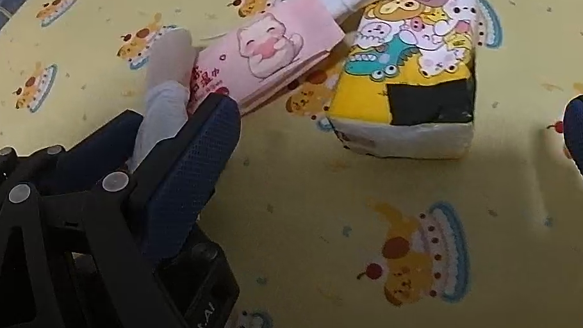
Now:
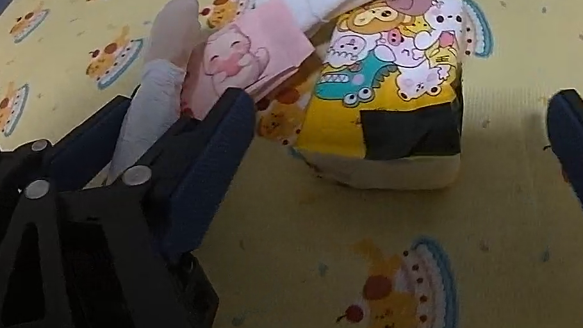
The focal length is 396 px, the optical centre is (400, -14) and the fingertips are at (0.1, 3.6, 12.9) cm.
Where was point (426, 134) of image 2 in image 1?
[444, 107]
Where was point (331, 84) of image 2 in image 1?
[360, 63]
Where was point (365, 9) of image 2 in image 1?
[390, 0]
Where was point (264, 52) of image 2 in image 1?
[298, 37]
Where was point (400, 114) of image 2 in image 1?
[421, 89]
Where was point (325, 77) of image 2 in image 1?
[354, 57]
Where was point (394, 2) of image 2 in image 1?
out of view
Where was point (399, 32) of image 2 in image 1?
[420, 20]
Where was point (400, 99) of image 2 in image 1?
[421, 75]
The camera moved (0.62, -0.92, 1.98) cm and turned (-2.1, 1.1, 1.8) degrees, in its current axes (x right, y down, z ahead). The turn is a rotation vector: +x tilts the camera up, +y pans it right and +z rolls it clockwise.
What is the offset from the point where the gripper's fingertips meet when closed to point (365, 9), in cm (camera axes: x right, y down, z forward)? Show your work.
Same point in image 1: (390, 0)
Lens distortion: small
Corrected for the turn = (390, 0) rotated by (2.1, -1.1, -1.8) degrees = (383, -14)
Parallax in y = -14 - 9 = -23 px
Pixels from centre = -14 - (-14) = 0 px
Depth = (focal length * move down - pixels from centre * move ahead) / parallax = (396 * (-0.92) - 0 * 1.98) / (-23) = (-364.32 - 0) / (-23) = -364.32 / (-23) = 15.8 cm
Right of the camera = (x - centre x) * depth / focal length = (365 - 400) * 15.8 / 396 = -1.4 cm
Down from the camera = (y - centre y) * depth / focal length = (9 - (-14)) * 15.8 / 396 = 0.9 cm
Offset = (right, down, depth) - fingertips = (-1.4, 0.9, 15.8) - (0.1, 3.6, 12.9) = (-1.5, -2.7, 2.9) cm
Would the fingertips close on that exact spot? no
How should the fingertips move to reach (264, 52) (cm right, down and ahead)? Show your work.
Same point in image 1: (298, 37)
Lens distortion: too large to triangulate
Depth by eye ~ 14.7 cm
Right of the camera ~ -5.3 cm
Down from the camera ~ 2.6 cm
Offset = (right, down, depth) - fingertips = (-5.3, 2.6, 14.7) - (0.1, 3.6, 12.9) = (-5.4, -1.0, 1.8) cm
Would the fingertips close on that exact spot? no
